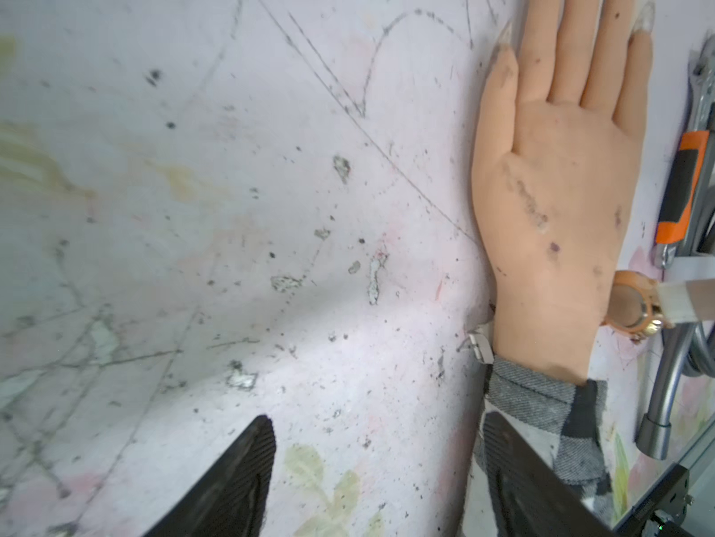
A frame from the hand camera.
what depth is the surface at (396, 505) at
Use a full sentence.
The camera is separated from the surface at (396, 505) by 16.2 centimeters.
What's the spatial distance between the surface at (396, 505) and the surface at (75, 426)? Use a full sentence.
A straight line from the surface at (396, 505) to the surface at (75, 426) would be 14.4 centimeters long.
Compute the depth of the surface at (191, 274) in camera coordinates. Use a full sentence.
From the lens, the surface at (191, 274) is about 11.0 centimeters away.
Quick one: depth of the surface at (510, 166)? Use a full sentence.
The surface at (510, 166) sits 13.6 centimeters from the camera.
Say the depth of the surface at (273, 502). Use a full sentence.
Measured from the camera, the surface at (273, 502) is 13.3 centimeters away.
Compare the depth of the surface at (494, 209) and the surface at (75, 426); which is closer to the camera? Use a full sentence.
In this photo, of the surface at (494, 209) and the surface at (75, 426), the one closer to the camera is the surface at (75, 426).
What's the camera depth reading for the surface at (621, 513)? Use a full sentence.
The distance from the camera to the surface at (621, 513) is 28.4 centimeters.
